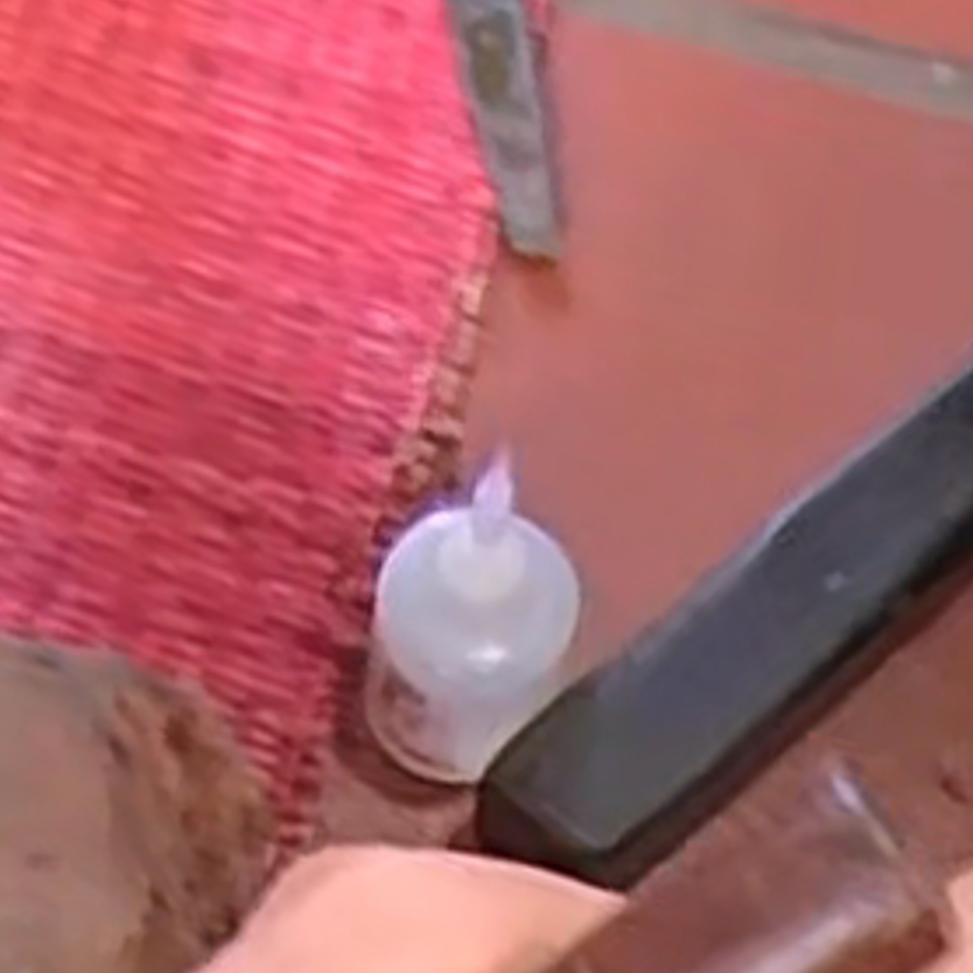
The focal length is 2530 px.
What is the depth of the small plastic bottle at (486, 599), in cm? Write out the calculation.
Endpoints: (481, 474), (479, 781)
Physical size ≈ 5.5 cm
Apparent size = √((481 − 479)² + (781 − 474)²) = 307 px
Depth = focal length × physical size / apparent size = 2530 × 5.5 / 307 = 45.3 cm
